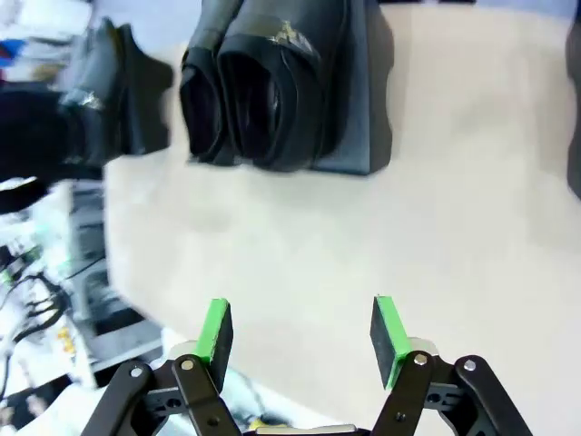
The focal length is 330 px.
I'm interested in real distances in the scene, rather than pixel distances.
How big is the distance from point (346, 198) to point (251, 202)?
153 millimetres

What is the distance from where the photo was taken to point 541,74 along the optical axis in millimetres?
247

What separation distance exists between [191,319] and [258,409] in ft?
1.06

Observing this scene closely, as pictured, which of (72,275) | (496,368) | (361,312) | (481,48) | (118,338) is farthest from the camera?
(118,338)

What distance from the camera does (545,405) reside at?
0.866 feet

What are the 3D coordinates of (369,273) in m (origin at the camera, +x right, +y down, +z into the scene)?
(0.094, 0.061, 0.391)

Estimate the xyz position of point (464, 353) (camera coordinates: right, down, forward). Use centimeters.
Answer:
(20.2, 15.2, 32.7)

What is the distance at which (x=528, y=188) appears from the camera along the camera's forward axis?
27.5cm

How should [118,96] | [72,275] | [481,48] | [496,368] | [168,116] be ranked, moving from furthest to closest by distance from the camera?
[72,275] > [168,116] > [118,96] > [496,368] > [481,48]

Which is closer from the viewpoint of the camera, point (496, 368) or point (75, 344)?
point (496, 368)

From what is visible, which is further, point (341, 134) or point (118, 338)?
point (118, 338)

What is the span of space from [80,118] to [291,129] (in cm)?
42.9

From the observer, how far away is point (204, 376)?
9.1 centimetres

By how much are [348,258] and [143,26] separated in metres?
2.53

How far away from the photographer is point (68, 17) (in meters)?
2.58

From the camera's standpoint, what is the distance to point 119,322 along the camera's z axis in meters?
1.79

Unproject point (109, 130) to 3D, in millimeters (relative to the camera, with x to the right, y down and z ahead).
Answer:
(-314, -162, 491)

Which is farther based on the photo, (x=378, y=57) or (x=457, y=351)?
(x=457, y=351)

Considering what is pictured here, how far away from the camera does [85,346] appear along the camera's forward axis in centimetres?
154.8

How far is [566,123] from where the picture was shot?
240 millimetres

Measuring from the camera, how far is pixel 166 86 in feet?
1.78

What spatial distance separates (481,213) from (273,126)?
230 millimetres

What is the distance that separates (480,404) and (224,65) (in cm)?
27.2
